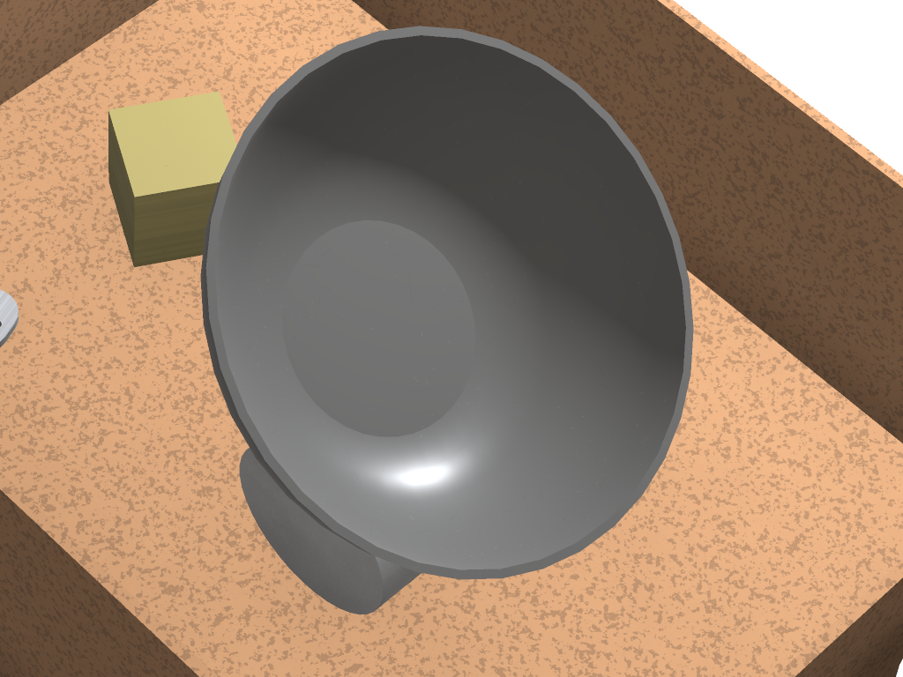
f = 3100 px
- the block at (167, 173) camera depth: 1.10 m
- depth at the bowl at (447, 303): 1.02 m
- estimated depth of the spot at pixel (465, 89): 1.00 m
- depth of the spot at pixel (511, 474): 1.00 m
